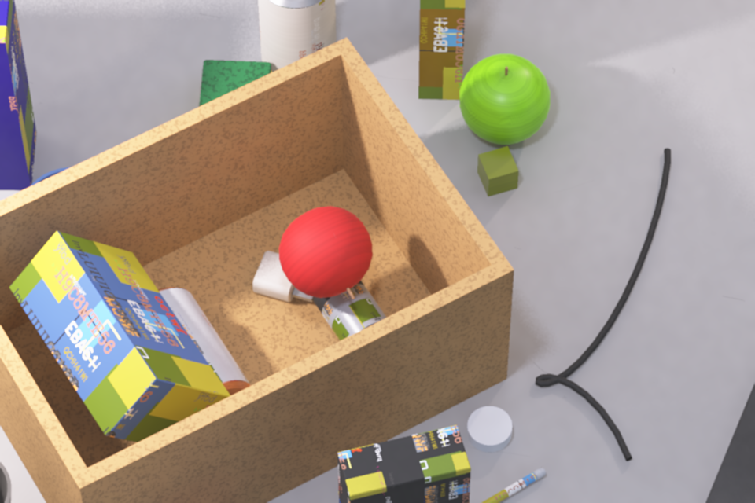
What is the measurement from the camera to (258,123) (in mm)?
2519

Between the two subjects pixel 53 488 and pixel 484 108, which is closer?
pixel 53 488

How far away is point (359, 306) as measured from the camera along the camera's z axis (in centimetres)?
252.2

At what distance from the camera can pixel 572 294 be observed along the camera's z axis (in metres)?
2.582

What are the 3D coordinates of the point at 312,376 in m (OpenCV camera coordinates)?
(-0.050, 0.096, 2.353)

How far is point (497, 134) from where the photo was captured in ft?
8.605

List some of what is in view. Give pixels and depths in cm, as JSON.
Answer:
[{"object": "charger", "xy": [275, 280], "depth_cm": 256.3}]

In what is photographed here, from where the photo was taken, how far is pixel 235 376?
246.3 centimetres

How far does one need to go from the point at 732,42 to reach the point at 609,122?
0.141 metres

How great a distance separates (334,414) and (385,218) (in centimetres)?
24.0

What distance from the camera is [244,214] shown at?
8.588 feet

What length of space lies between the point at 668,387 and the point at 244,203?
0.390 meters

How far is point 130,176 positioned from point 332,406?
0.834 ft

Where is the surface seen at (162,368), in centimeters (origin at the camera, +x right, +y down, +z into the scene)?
(-16.5, 9.0, 236.1)

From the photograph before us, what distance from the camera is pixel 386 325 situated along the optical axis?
2367 millimetres

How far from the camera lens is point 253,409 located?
2.342m

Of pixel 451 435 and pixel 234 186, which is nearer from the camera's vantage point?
pixel 451 435
